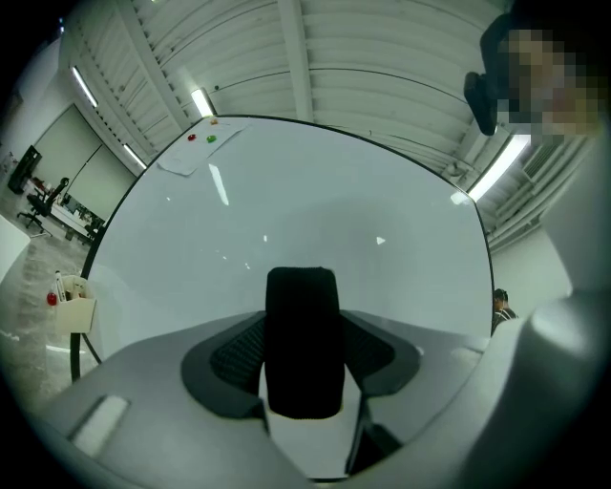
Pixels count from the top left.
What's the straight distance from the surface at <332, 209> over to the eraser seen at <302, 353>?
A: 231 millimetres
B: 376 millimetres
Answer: A
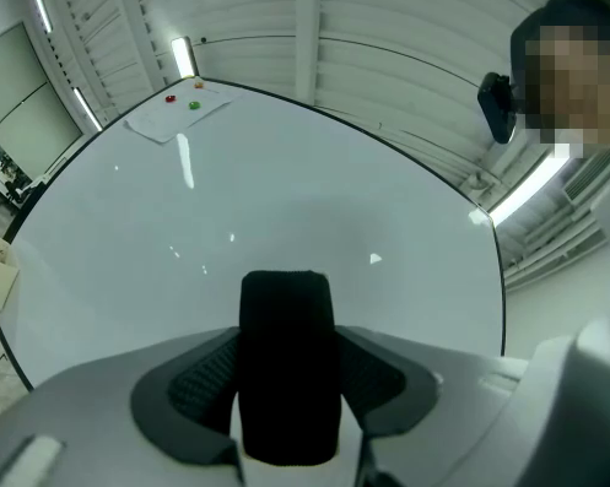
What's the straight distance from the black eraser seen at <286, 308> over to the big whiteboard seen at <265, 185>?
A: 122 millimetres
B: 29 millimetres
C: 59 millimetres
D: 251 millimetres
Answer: D
